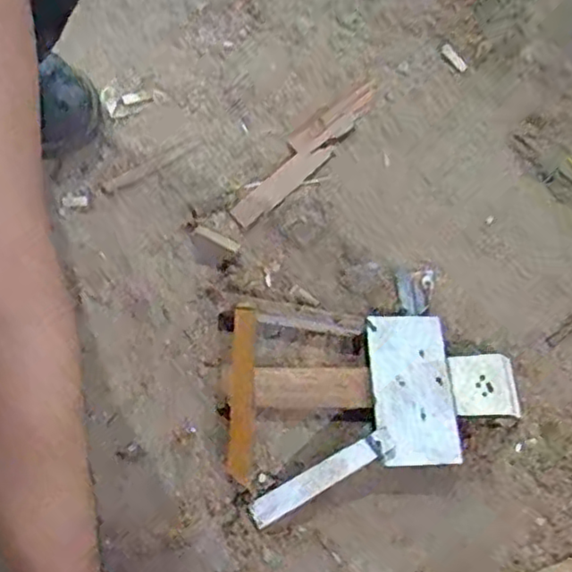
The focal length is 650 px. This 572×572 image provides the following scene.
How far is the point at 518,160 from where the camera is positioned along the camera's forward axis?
622 mm

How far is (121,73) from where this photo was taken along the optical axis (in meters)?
0.64

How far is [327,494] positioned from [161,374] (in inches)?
6.67

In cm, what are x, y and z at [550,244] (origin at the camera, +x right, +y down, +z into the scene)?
(22.9, -3.2, 59.6)

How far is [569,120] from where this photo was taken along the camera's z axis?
65.9 centimetres

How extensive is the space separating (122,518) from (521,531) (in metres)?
0.31

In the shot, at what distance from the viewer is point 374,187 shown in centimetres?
62.1

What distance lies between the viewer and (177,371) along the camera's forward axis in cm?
53.5

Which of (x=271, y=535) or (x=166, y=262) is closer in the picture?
(x=271, y=535)

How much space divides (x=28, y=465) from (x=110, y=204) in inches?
12.94

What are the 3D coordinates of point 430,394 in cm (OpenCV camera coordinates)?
(11.4, 8.8, 51.7)

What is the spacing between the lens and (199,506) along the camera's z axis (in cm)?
48.1

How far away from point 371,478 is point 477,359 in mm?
130

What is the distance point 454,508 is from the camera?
19.78 inches

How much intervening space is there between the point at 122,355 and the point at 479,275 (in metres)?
0.32

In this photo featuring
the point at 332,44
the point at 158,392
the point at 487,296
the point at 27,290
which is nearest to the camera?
the point at 27,290

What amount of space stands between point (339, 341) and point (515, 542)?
0.21m

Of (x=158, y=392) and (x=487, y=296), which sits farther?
(x=487, y=296)

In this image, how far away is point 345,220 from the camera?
60.3cm

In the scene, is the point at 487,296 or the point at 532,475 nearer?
the point at 532,475

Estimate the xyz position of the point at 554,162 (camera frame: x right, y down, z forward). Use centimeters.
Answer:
(23.2, -10.2, 61.1)

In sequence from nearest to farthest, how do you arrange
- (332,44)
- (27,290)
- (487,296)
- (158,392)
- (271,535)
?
(27,290), (271,535), (158,392), (487,296), (332,44)

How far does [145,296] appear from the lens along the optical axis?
56.7 centimetres
